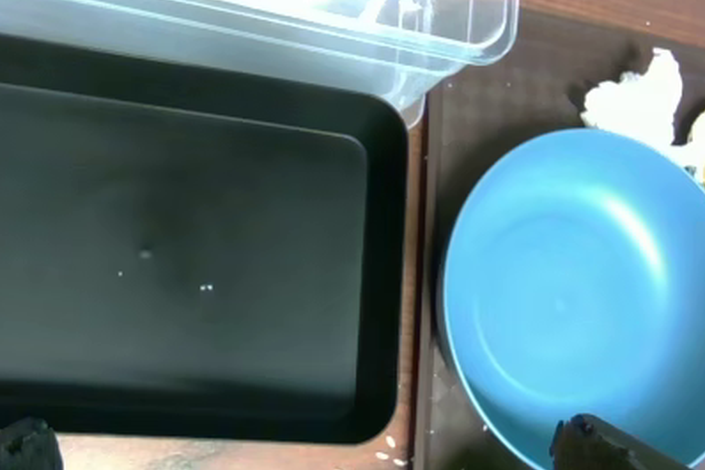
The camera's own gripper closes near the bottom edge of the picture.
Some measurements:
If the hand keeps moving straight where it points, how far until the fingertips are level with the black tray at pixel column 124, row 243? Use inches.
about 8.2 in
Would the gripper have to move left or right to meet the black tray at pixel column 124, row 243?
left
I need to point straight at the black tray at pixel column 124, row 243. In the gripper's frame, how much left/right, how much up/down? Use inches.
left: 3.8 in, down: 2.6 in
